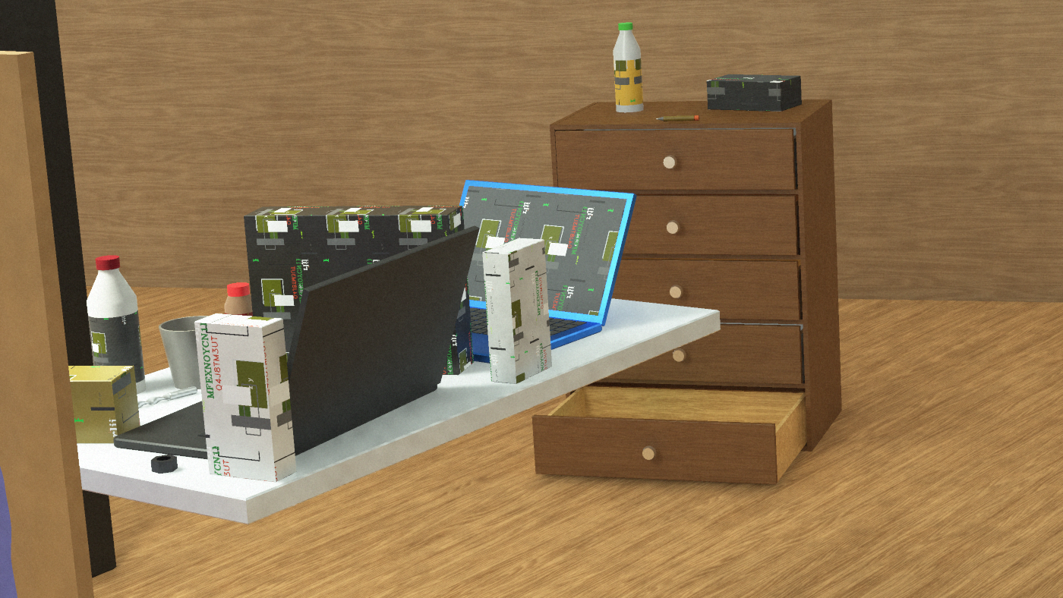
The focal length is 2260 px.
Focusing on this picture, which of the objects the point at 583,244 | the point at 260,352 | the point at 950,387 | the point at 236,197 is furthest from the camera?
the point at 236,197

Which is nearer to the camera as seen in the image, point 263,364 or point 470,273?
point 263,364

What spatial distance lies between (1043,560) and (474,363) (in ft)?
4.63

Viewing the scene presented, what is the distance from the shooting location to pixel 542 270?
2.86 m

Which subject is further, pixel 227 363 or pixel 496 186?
pixel 496 186

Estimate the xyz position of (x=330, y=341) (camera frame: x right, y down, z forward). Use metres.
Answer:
(-0.226, 0.047, 2.539)

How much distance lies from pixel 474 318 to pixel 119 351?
0.52 meters

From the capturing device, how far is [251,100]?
248.67 inches

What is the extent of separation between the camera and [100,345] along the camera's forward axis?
2870mm

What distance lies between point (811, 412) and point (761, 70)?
1477 mm

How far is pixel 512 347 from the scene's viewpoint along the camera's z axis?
281.6cm

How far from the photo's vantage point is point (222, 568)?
4.13 m

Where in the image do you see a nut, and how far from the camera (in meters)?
(164, 464), 2.542 meters

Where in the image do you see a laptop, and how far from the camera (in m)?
[352, 348], 2.591 m

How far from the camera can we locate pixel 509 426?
16.129 ft

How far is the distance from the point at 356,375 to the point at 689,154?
2011 millimetres

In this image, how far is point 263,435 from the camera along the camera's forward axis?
8.128 ft

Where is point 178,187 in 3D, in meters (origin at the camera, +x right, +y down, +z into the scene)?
(-1.009, -0.320, 6.456)

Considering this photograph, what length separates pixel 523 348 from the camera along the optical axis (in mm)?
2834
